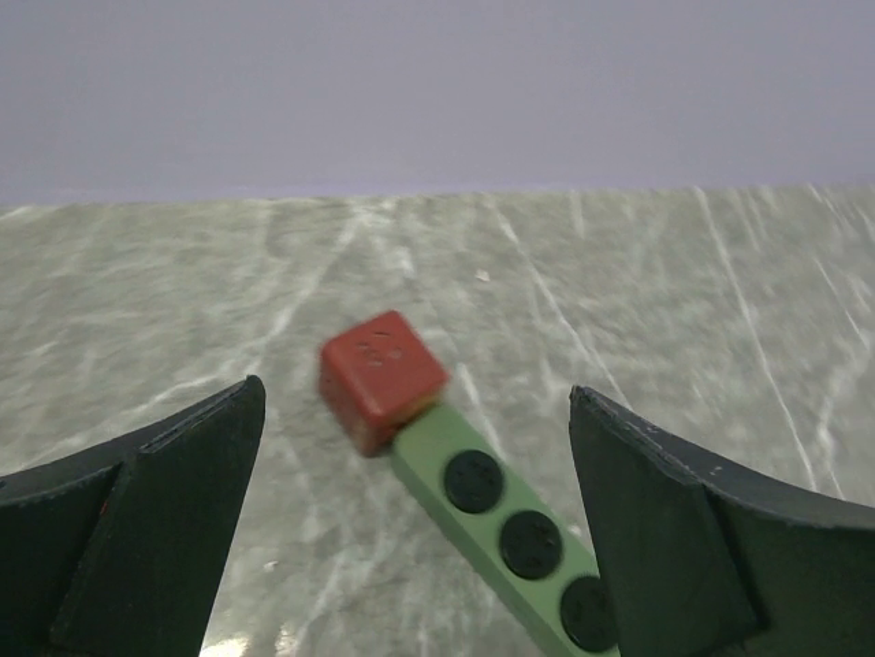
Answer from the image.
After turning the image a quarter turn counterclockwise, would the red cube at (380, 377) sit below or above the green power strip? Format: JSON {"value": "below"}
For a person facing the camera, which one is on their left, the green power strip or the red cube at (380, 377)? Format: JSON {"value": "the green power strip"}
